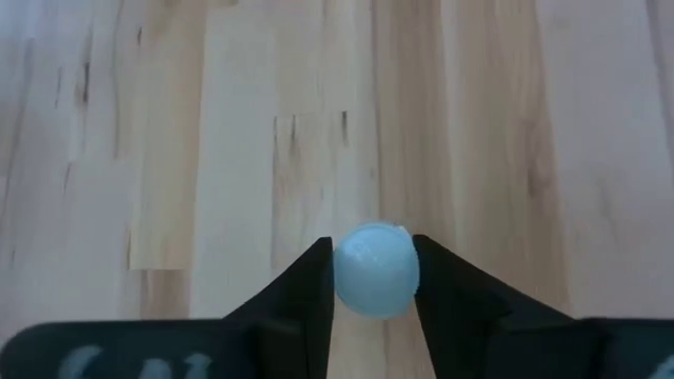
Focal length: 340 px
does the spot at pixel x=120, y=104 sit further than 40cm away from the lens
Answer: no
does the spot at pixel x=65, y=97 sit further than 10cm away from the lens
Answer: yes
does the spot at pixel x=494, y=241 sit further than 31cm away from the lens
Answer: no
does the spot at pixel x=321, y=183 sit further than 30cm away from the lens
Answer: no
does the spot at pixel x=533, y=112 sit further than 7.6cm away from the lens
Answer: yes
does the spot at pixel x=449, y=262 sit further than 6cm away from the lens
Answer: yes
